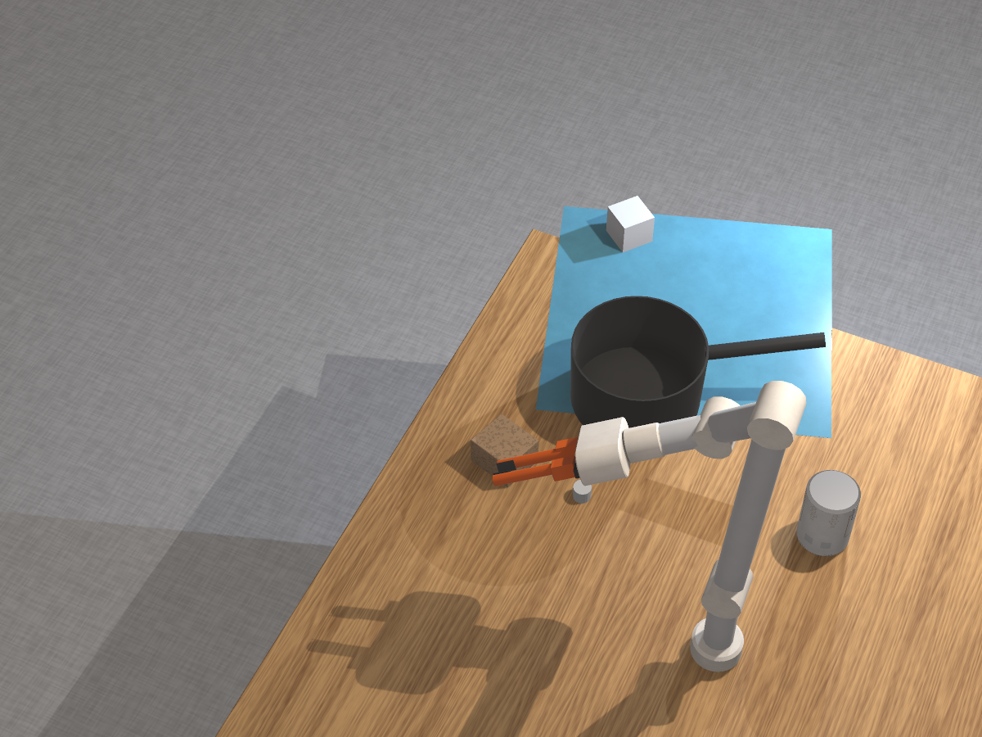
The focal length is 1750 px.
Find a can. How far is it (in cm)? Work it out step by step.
Position in the image: (828, 513)
Endpoints: (817, 555), (838, 471)
Span in the image = sqrt((838 - 817)^2 + (555 - 471)^2) = 87 px
Physical span: about 12.5 cm
Distance from the camera = focal length * physical span / span in the image = 1750 * 12.5 / 87 = 251.4 cm
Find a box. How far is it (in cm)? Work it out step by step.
Position in the image: (501, 444)
Endpoints: (480, 466), (523, 429)
Span in the image = sqrt((523 - 480)^2 + (466 - 429)^2) = 57 px
Physical span: about 8.3 cm
Distance from the camera = focal length * physical span / span in the image = 1750 * 8.3 / 57 = 254.8 cm
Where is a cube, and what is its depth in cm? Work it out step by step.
Position in the image: (630, 223)
Endpoints: (608, 232), (652, 215)
Span in the image = sqrt((652 - 608)^2 + (232 - 215)^2) = 47 px
Physical span: about 7.8 cm
Distance from the camera = focal length * physical span / span in the image = 1750 * 7.8 / 47 = 290.4 cm
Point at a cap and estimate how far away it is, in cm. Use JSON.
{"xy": [581, 492], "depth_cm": 248.3}
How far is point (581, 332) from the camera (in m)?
2.583
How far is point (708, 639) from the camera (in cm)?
229.7
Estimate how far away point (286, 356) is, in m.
3.673
